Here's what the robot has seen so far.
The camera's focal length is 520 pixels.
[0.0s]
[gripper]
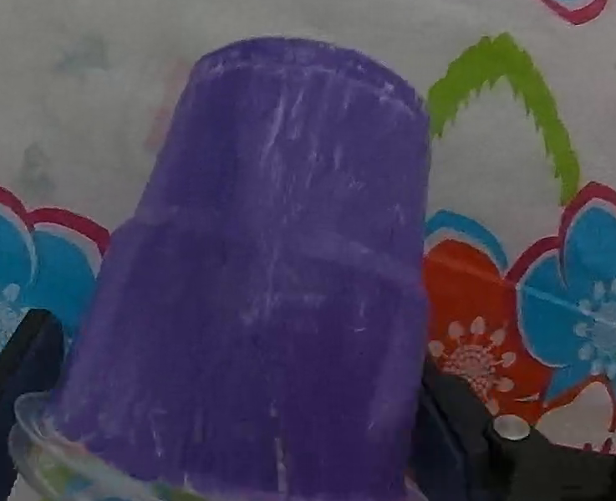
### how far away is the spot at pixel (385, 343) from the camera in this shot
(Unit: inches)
3.0

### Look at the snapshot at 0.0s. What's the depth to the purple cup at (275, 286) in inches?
2.7

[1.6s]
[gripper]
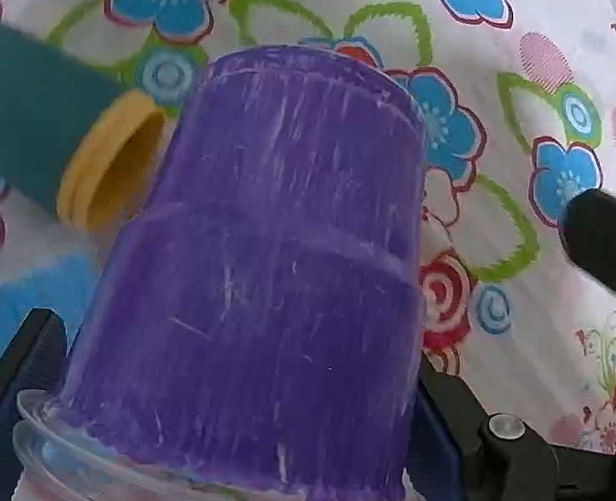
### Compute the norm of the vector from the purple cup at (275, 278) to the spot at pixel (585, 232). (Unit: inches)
3.0

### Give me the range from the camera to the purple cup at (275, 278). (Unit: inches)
2.8

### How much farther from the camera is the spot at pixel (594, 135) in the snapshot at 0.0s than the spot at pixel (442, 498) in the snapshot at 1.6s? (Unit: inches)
2.1

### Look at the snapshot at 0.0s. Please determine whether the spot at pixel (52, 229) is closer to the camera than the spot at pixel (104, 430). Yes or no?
No.

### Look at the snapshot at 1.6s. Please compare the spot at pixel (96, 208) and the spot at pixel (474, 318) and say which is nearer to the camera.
spot at pixel (96, 208)

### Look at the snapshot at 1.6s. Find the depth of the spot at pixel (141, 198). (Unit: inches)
9.2

